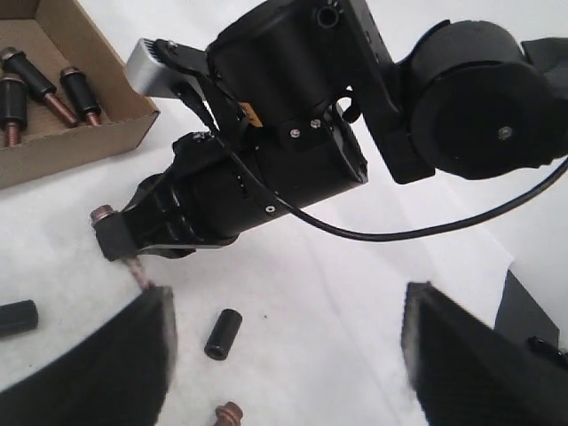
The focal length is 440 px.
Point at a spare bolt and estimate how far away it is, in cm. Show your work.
Location: (228, 413)
Edge pixels: (216, 413), (242, 413)
Size in the image = 242 - 216 = 26 px
Physical size ≈ 1.7 cm
Depth = focal length × physical size / size in the image = 440 × 1.7 / 26 = 28.8 cm
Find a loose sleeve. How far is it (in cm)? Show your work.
Location: (223, 334)
Edge pixels: (212, 359), (233, 310)
Size in the image = √((233 - 212)² + (359 - 310)²) = 53 px
Physical size ≈ 3.6 cm
Depth = focal length × physical size / size in the image = 440 × 3.6 / 53 = 29.9 cm
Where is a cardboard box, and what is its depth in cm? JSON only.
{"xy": [90, 133], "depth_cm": 30.4}
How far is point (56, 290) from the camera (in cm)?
27.4
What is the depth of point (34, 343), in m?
0.252
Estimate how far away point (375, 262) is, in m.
0.466
